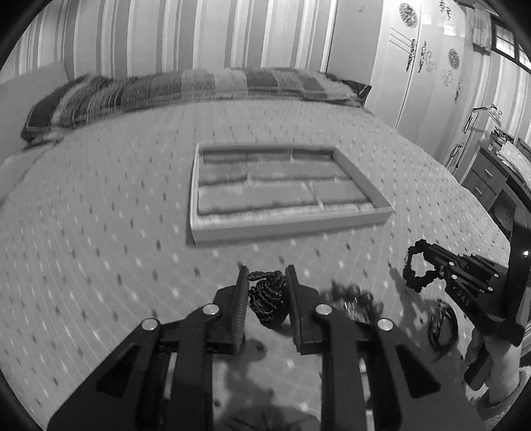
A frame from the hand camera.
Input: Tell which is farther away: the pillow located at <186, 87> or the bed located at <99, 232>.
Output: the pillow
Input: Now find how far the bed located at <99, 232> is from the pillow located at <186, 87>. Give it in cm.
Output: approximately 85.8 cm
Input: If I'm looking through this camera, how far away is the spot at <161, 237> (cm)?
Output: approximately 26.0 cm
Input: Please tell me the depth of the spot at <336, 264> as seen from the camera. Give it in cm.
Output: approximately 25.9 cm
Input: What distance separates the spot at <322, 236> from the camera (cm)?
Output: approximately 29.6 cm
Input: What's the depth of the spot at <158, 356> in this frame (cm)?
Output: approximately 5.1 cm
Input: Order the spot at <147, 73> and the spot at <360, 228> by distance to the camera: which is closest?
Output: the spot at <360, 228>
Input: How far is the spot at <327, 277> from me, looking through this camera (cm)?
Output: approximately 24.3 cm
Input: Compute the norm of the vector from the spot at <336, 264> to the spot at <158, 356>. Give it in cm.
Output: approximately 24.7 cm
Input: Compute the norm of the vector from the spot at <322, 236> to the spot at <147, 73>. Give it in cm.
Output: approximately 169.8 cm
